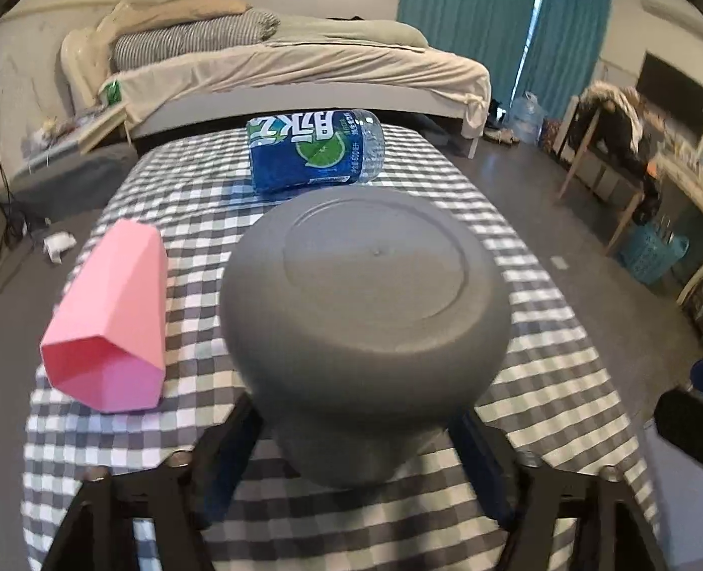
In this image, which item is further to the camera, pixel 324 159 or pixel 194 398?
pixel 324 159

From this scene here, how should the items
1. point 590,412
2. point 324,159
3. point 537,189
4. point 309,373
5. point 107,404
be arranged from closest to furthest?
1. point 309,373
2. point 107,404
3. point 590,412
4. point 324,159
5. point 537,189

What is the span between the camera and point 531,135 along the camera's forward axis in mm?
2251

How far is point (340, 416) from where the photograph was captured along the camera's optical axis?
0.054 meters

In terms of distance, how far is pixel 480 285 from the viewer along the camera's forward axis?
2.56 inches

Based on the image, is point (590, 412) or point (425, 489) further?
point (590, 412)

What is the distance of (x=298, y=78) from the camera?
3.913 ft

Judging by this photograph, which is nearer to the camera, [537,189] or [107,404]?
[107,404]

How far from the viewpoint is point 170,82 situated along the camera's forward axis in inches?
40.27

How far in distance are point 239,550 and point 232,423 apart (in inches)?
2.70

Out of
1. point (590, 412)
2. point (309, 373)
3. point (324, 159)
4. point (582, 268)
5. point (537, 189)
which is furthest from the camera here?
point (537, 189)

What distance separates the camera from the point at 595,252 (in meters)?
1.227

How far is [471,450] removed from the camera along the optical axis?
0.266 ft

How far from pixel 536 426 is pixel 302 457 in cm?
13.2

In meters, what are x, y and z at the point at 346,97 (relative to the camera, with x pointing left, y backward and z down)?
(0.026, -1.311, -0.918)

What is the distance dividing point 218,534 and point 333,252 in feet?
0.419

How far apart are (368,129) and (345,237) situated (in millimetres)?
207

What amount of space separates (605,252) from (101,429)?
188.3 centimetres

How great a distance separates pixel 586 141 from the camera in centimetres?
113.8

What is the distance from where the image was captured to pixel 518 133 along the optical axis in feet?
7.412

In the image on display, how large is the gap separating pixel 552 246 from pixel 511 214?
251 millimetres

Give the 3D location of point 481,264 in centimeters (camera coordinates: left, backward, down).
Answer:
(-3.1, -6.9, -0.6)

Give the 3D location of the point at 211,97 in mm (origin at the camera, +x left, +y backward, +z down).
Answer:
(638, -1137, -886)
